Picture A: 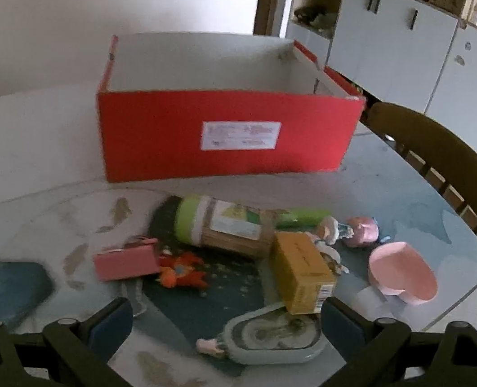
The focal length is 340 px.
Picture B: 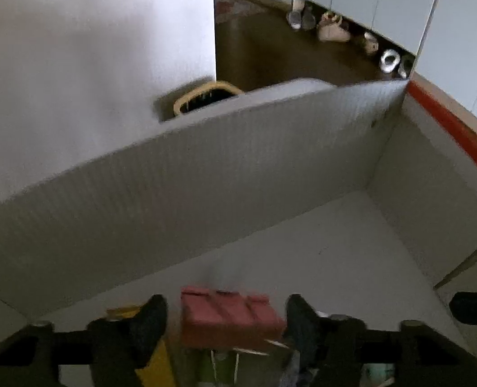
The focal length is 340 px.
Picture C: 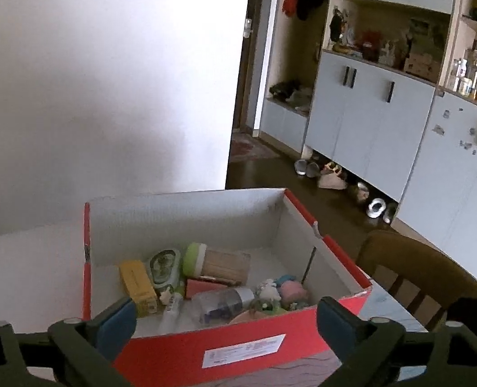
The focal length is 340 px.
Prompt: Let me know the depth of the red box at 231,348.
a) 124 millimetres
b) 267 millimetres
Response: b)

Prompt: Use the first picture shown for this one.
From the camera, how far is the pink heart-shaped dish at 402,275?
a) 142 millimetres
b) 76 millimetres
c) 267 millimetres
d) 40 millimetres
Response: c)

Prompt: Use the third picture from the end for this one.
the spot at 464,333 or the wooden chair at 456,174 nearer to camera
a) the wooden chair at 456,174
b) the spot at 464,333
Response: b)

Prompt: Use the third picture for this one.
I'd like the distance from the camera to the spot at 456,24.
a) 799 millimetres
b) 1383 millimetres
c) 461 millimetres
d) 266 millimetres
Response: b)

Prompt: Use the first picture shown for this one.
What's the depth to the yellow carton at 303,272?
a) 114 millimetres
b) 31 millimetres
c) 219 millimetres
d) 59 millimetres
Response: c)

